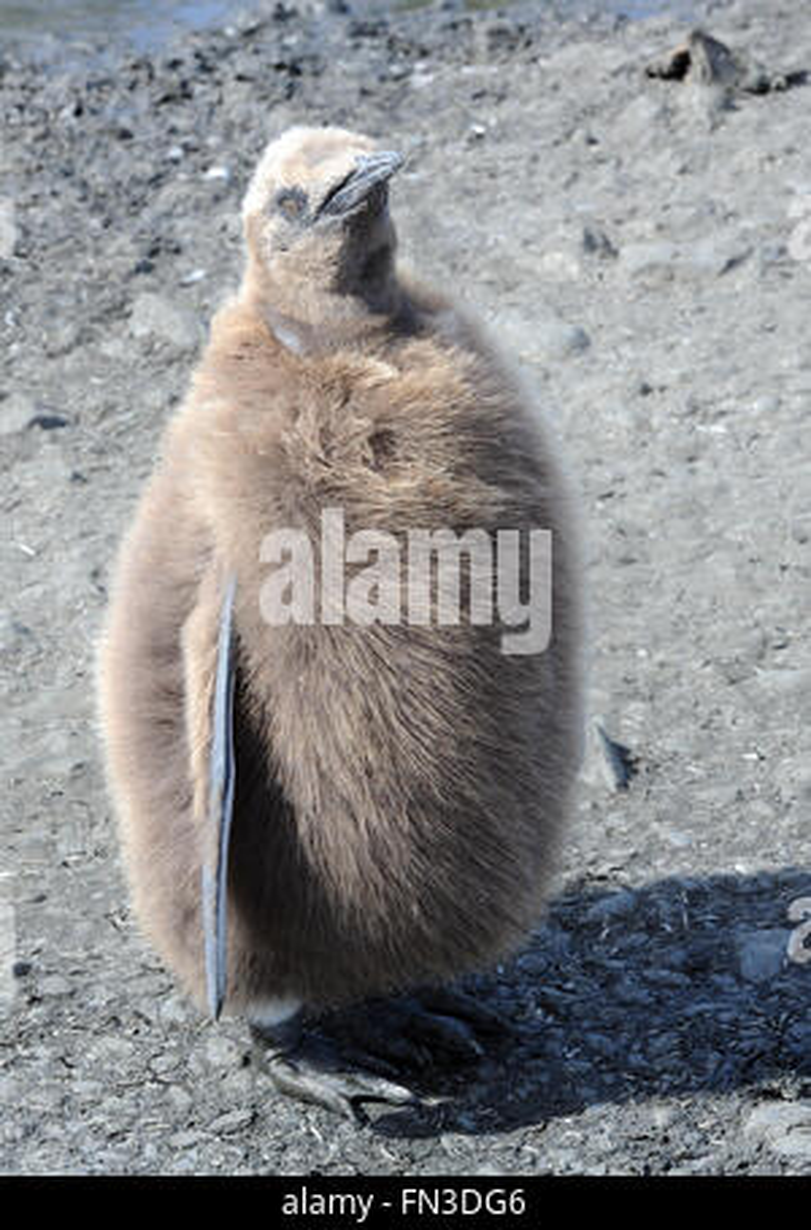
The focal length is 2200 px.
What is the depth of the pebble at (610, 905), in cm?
349.6
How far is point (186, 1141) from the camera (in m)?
3.016
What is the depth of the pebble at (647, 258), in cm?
566.0
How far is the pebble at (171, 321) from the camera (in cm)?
551.2
